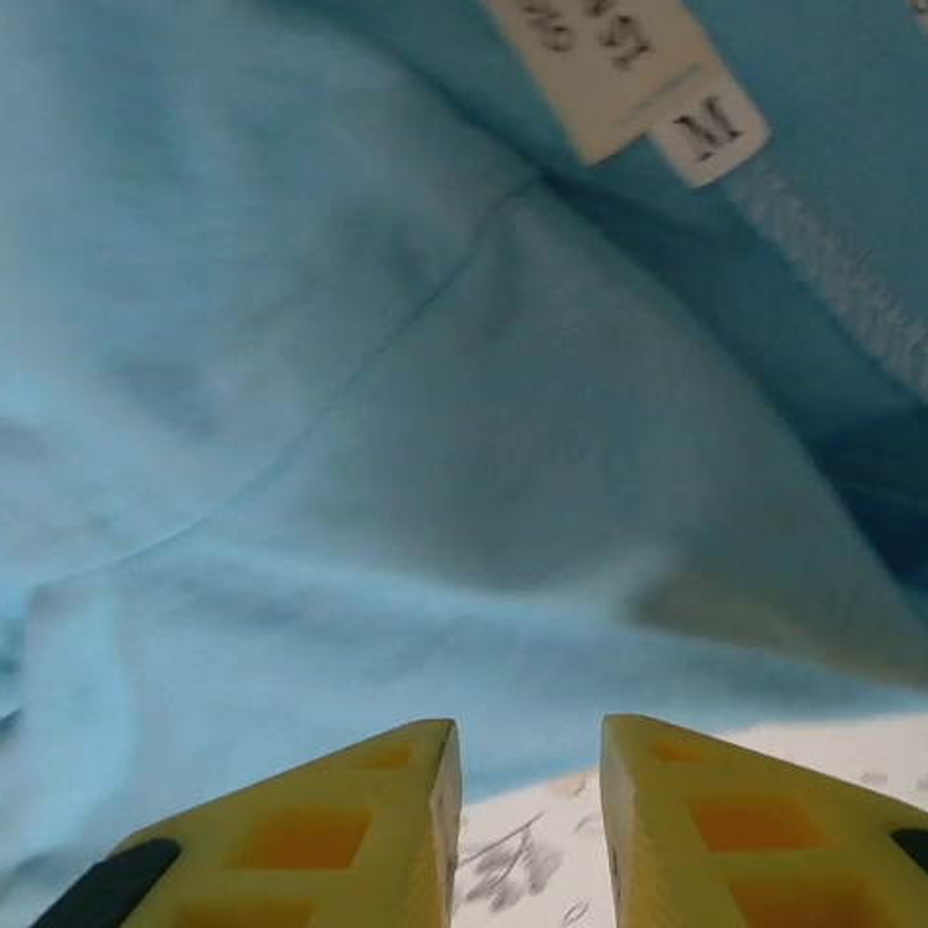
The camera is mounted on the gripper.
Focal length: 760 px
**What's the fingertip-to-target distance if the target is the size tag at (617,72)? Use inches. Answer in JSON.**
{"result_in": 3.2}

